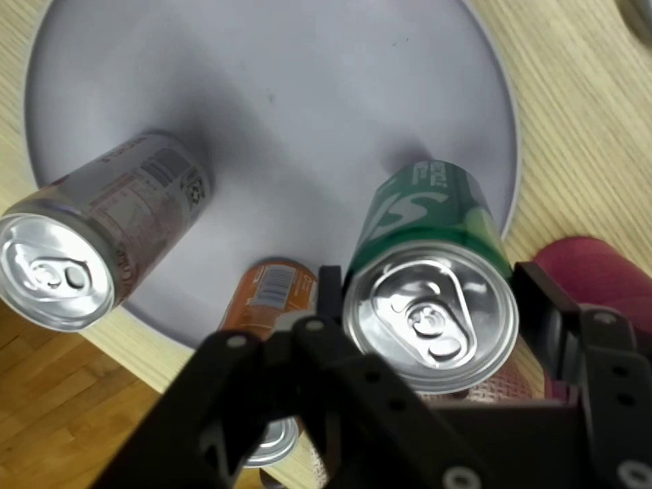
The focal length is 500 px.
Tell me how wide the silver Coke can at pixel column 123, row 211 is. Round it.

5 cm.

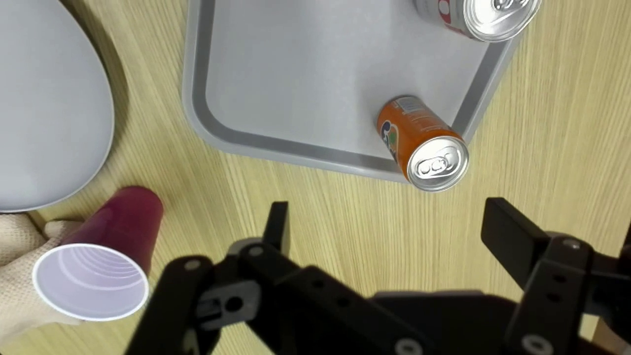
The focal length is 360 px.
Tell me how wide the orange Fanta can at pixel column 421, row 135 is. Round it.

5 cm.

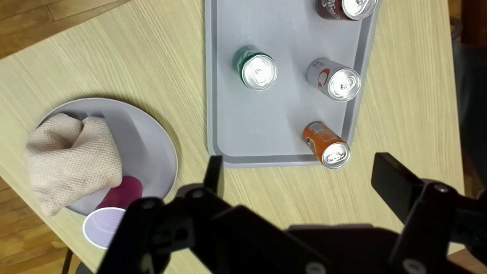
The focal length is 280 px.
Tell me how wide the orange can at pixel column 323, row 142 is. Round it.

5 cm.

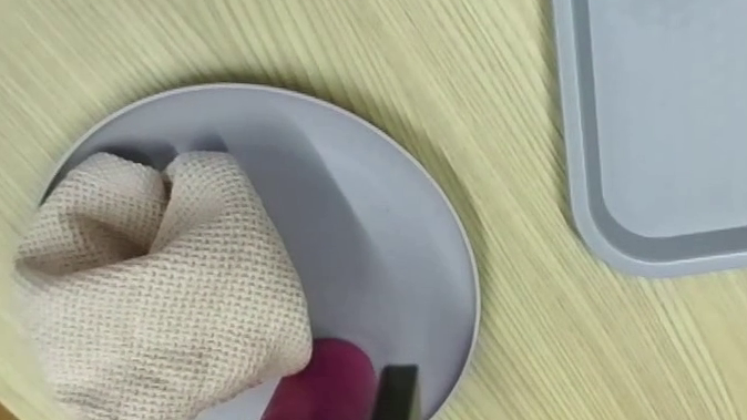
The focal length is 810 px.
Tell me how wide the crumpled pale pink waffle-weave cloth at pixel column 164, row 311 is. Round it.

13 cm.

